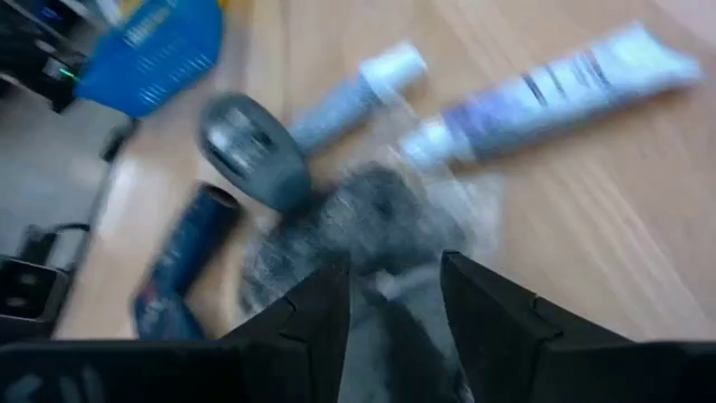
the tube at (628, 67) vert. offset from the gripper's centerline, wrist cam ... up: 5.6 cm
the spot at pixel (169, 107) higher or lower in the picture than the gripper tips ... higher
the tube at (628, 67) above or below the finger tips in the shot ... above
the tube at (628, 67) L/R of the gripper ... right
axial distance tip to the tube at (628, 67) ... 4.1 cm
